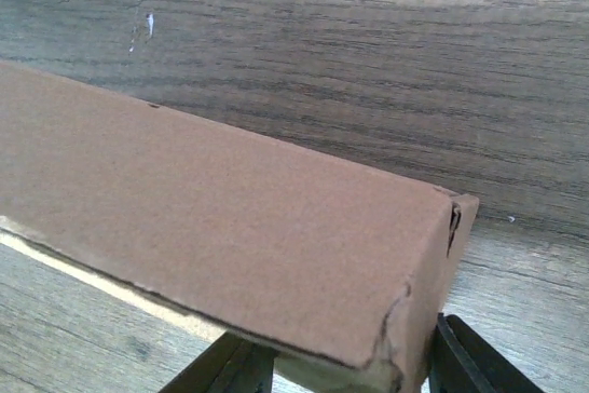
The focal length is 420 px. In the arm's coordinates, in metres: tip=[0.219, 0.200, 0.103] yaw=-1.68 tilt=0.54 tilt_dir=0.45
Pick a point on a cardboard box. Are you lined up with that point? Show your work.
Cardboard box: pixel (319, 255)
Going straight down, the gripper lands at: (350, 339)
Gap right in the picture ≈ -0.001 m
Gap up in the picture ≈ 0.021 m
Picture right, in the arm's axes = (cos(yaw), sin(yaw)) = (cos(-1.68), sin(-1.68)) = (-0.109, -0.994)
Picture up, in the arm's axes = (-sin(yaw), cos(yaw)) = (0.994, -0.109)
Move = gap right × picture right + gap up × picture up = -0.001 × (-0.109, -0.994) + 0.021 × (0.994, -0.109) = (0.021, -0.001) m
New position = tip + move = (0.219, 0.200) + (0.021, -0.001) = (0.240, 0.199) m
Length of the move = √(0.021² + (-0.001)²) = 0.021 m
Lined up (within 0.02 m)? 0.021 ≥ 0.02, so no
